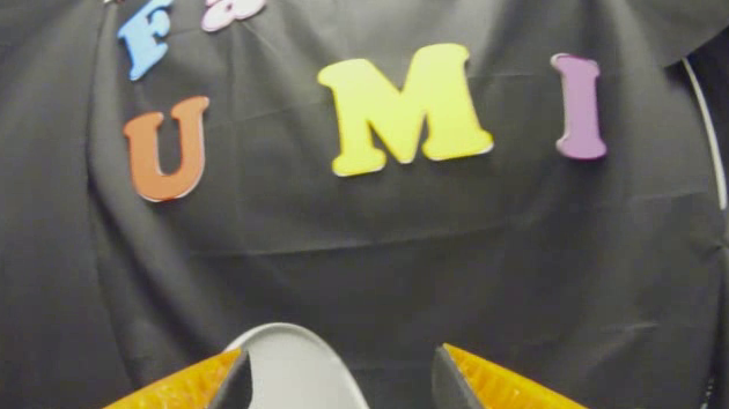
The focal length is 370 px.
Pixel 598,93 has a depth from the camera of 78.3 cm.
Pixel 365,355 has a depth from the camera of 93.5 cm.
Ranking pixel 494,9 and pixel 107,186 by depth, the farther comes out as pixel 107,186.
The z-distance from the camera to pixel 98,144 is 99.8 cm.
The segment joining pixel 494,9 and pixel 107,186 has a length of 129.7 cm.
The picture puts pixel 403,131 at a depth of 87.7 cm.
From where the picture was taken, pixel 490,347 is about 87.7 cm away.
